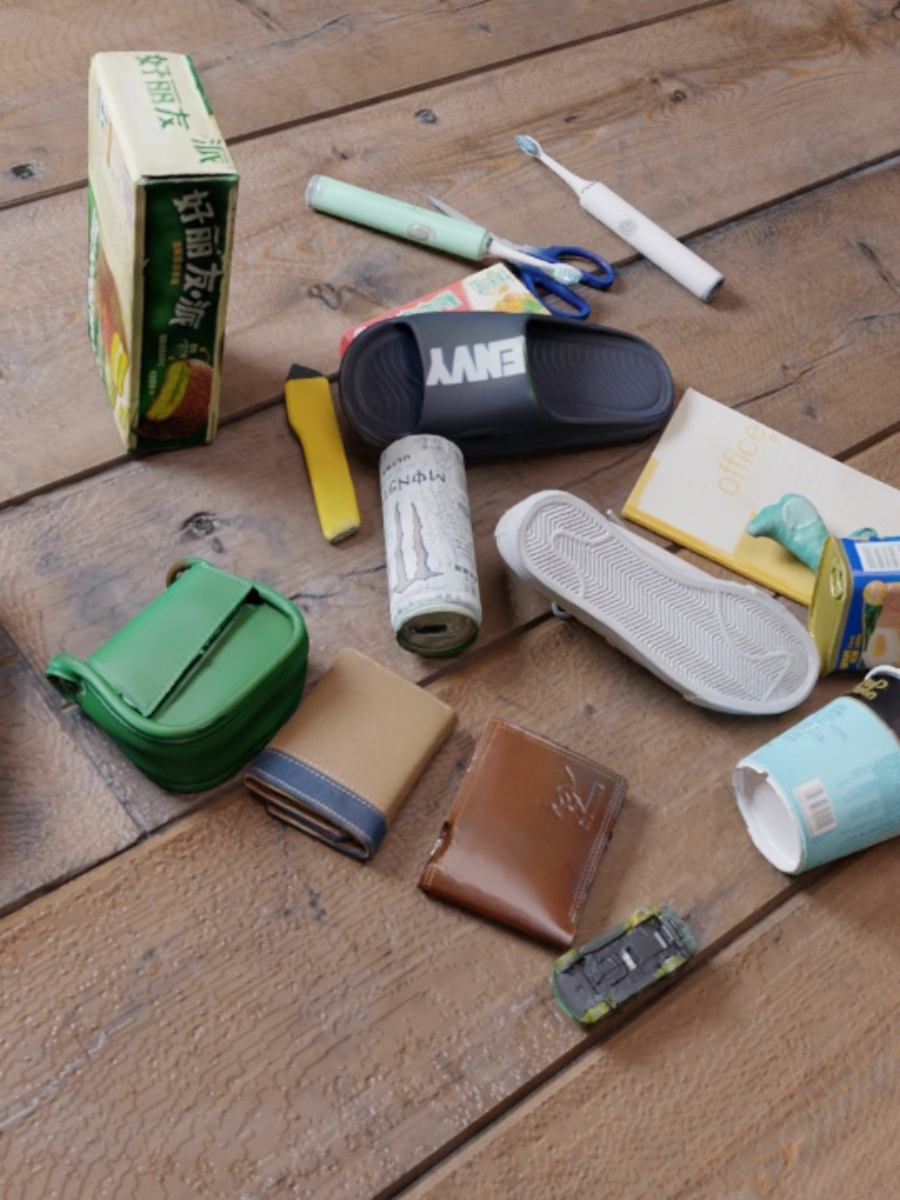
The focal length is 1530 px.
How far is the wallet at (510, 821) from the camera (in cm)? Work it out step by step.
Edge pixels: (566, 748), (493, 921)
Physical span across the view: about 11.4 cm
Apparent span = sqrt((566 - 493)^2 + (921 - 748)^2) = 188 px
Distance from the camera = focal length * physical span / apparent span = 1530 * 11.4 / 188 = 92.8 cm
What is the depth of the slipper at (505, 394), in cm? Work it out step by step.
Edge pixels: (338, 386), (674, 386)
Physical span across the view: about 24.0 cm
Apparent span = 674 - 338 = 336 px
Distance from the camera = focal length * physical span / apparent span = 1530 * 24.0 / 336 = 109.3 cm
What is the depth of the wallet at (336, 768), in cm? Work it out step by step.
Edge pixels: (395, 673), (298, 830)
Physical span across the view: about 11.2 cm
Apparent span = sqrt((395 - 298)^2 + (830 - 673)^2) = 185 px
Distance from the camera = focal length * physical span / apparent span = 1530 * 11.2 / 185 = 92.6 cm
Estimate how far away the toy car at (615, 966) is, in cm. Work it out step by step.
Edge pixels: (558, 1003), (687, 924)
Physical span across the view: about 8.8 cm
Apparent span = sqrt((687 - 558)^2 + (1003 - 924)^2) = 151 px
Distance from the camera = focal length * physical span / apparent span = 1530 * 8.8 / 151 = 89.2 cm
